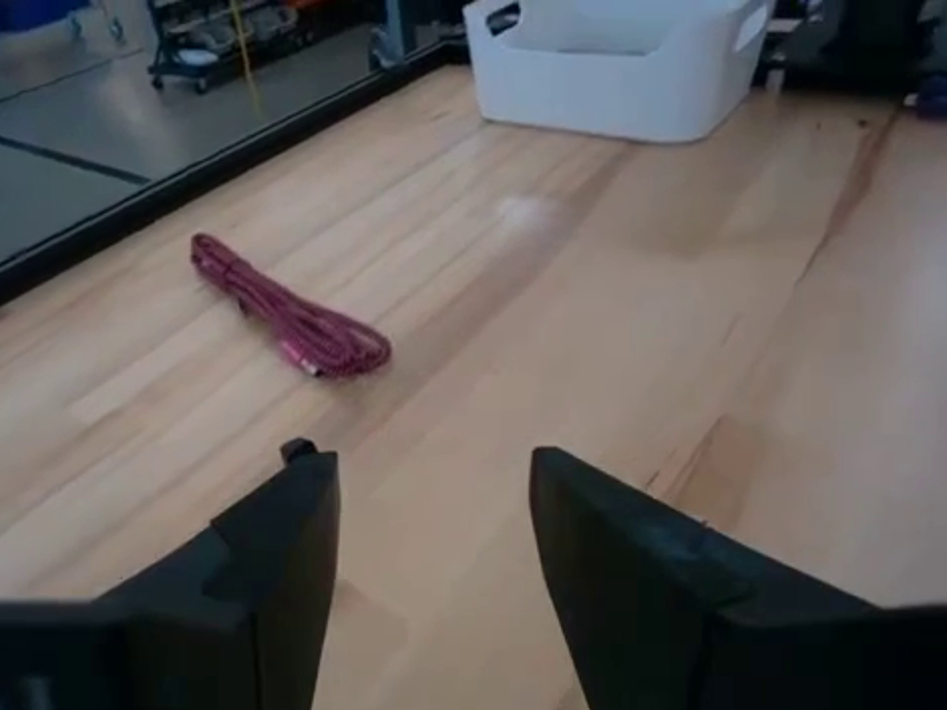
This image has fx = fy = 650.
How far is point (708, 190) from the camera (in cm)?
38.5
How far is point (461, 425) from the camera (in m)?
0.263
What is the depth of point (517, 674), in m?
0.179
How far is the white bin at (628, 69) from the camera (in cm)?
45.9
